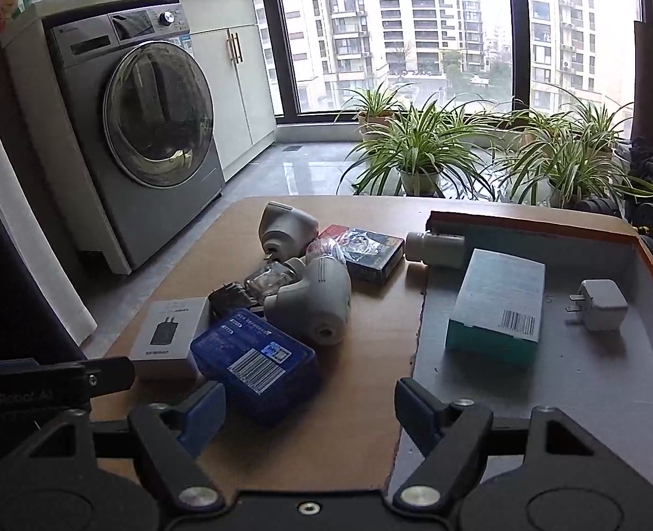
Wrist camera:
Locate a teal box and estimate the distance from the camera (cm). 496,308, 25.9 centimeters
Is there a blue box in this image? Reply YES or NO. YES
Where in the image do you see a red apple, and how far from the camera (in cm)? red apple not visible
